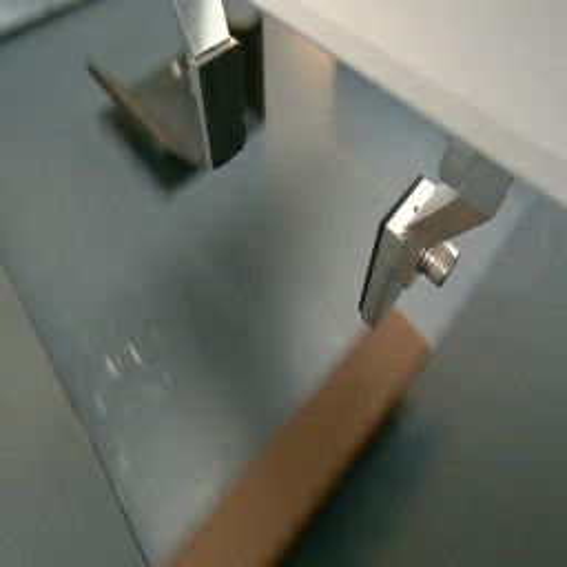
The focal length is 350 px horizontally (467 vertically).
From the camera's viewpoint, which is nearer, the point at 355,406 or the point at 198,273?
the point at 355,406

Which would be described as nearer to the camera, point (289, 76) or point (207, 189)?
point (207, 189)

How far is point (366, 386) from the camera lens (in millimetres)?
163

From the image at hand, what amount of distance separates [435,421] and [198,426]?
13.0 centimetres

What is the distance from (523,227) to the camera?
0.824ft

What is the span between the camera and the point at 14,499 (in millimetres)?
152

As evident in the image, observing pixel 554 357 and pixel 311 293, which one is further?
pixel 311 293

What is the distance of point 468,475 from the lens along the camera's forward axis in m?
0.142

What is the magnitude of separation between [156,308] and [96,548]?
112 millimetres

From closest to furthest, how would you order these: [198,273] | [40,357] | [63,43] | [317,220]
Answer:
[40,357], [198,273], [317,220], [63,43]

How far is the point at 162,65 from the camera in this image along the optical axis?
0.368 metres

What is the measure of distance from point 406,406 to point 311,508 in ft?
0.258

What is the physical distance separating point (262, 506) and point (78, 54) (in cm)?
41.3

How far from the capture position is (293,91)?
34.6 cm

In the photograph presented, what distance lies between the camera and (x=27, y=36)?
39.6cm

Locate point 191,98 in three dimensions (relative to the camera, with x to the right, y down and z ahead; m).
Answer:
(-0.082, -0.133, 0.330)

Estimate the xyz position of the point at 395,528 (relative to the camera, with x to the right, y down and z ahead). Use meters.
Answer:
(0.050, 0.078, 0.145)

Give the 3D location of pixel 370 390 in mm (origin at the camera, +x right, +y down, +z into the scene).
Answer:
(44, 38, 162)

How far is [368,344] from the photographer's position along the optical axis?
0.566 feet

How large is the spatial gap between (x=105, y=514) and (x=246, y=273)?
138mm

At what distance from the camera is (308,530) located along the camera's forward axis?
17.0 cm

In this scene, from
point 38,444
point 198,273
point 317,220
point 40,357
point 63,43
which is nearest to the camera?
point 38,444

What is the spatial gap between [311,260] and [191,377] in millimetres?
105
